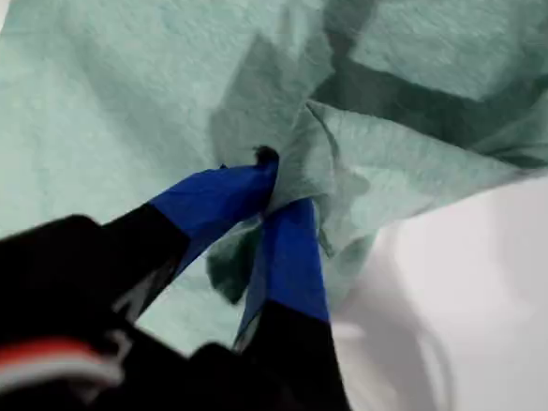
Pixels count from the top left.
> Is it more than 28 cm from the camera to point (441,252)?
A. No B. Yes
A.
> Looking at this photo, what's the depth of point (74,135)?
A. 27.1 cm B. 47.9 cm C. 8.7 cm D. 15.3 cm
A.
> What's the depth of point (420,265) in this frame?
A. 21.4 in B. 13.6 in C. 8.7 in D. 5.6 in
C.
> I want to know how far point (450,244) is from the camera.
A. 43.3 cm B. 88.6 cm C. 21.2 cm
C.
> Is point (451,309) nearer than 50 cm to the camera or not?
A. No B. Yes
B.
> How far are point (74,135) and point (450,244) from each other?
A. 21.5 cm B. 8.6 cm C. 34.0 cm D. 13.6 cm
A.
